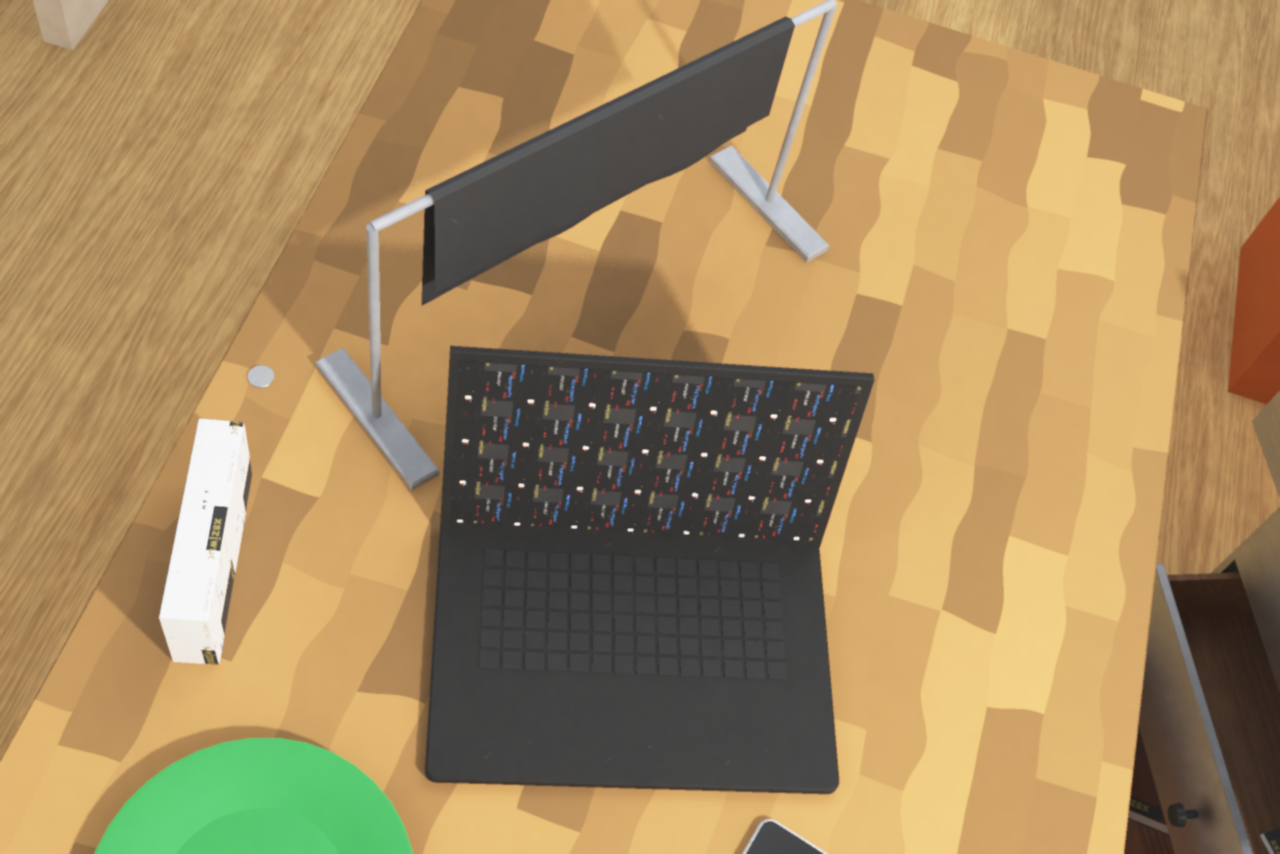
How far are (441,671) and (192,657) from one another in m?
0.202

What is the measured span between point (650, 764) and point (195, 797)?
36.1 centimetres

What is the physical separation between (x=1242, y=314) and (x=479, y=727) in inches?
64.56

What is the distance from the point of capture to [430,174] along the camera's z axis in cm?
154.8

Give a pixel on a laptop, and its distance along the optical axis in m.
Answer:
[636, 573], 1.328 m

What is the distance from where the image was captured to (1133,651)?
1368mm

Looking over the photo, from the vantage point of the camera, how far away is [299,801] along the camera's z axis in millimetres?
1188

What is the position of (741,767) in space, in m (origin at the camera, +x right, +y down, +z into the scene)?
(0.084, 0.282, 1.247)

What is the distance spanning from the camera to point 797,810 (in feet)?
4.091

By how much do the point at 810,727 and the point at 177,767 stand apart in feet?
1.690

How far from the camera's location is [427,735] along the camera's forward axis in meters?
1.227

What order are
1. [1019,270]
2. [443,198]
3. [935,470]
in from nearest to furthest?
[443,198], [935,470], [1019,270]

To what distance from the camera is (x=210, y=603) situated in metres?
1.177

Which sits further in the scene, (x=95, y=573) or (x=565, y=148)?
(x=95, y=573)

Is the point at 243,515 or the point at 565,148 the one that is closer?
the point at 565,148

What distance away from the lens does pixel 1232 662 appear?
1.901 meters

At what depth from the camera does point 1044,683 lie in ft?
4.394

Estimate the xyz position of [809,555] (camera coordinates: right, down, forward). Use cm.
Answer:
(15.3, 11.6, 136.1)
